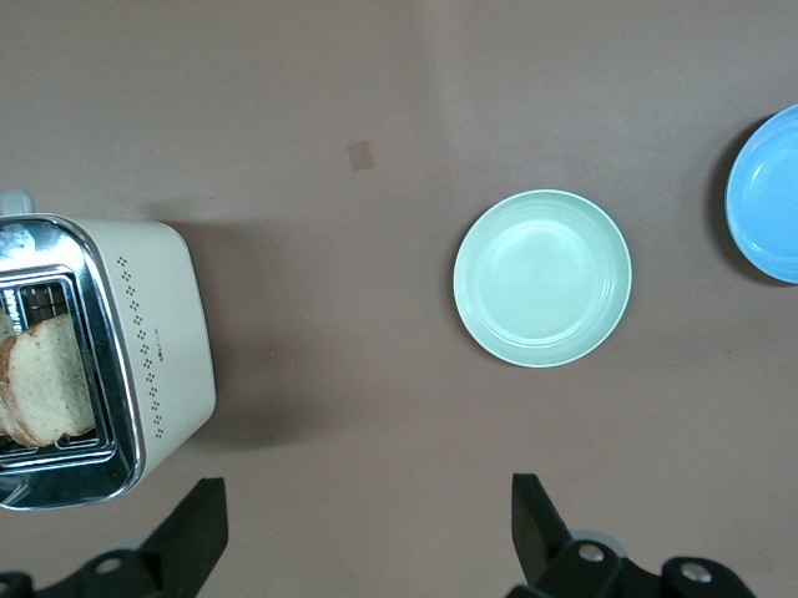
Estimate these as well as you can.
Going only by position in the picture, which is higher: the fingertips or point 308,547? The fingertips.
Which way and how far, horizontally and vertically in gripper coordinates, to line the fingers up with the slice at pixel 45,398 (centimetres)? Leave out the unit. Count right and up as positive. (-27.2, -3.0)
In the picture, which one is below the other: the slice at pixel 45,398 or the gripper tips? The gripper tips.
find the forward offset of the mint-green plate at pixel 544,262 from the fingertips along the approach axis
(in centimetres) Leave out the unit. 39.4
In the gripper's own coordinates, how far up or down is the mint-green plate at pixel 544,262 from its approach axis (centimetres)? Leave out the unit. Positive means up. 7.6
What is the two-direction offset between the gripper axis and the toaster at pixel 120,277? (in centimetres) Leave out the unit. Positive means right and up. (-22.9, 6.4)
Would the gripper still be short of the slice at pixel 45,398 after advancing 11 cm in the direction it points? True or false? True.
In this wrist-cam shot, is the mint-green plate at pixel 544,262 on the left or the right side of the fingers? right
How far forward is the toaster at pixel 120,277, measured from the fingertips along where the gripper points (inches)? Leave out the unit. 9.8
